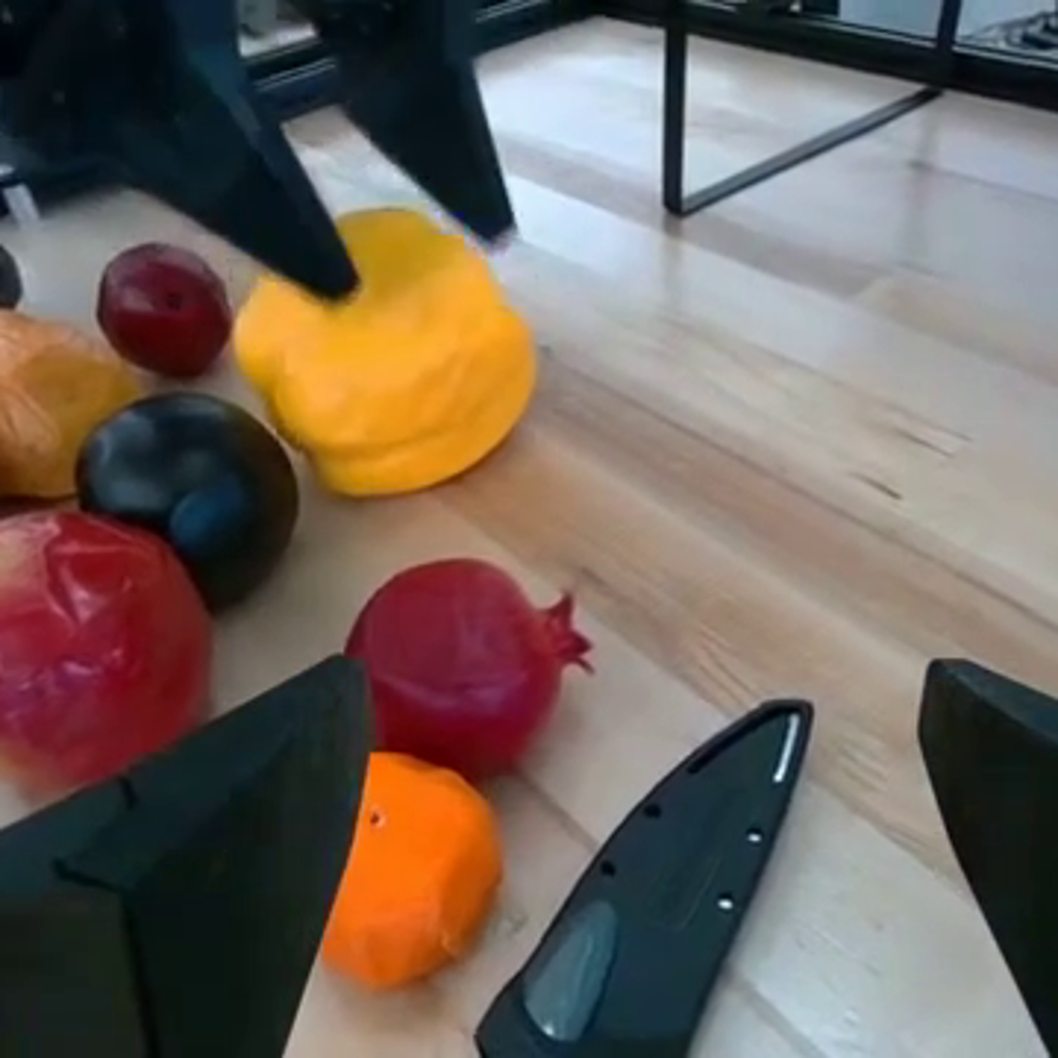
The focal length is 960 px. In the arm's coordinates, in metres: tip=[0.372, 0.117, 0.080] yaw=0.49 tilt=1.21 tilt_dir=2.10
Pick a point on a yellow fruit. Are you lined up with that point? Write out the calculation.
Yellow fruit: at (389, 354)
Spot straight below the gripper: (670, 995)
Error right in the picture ~ -0.060 m
Error up in the picture ~ 0.153 m
Picture right, in the arm's axes = (cos(yaw), sin(yaw)) = (cos(0.49), sin(0.49)) = (0.882, 0.471)
Picture up, in the arm's axes = (-sin(yaw), cos(yaw)) = (-0.471, 0.882)
Move = error right * picture right + error up * picture up = -0.060 * (0.882, 0.471) + 0.153 * (-0.471, 0.882) = (-0.125, 0.107) m
New position = tip + move = (0.372, 0.117) + (-0.125, 0.107) = (0.247, 0.224) m
Length of the move = sqrt((-0.125)**2 + 0.107**2) = 0.165 m
Lined up (within 0.02 m)? 0.165 >= 0.02, so no
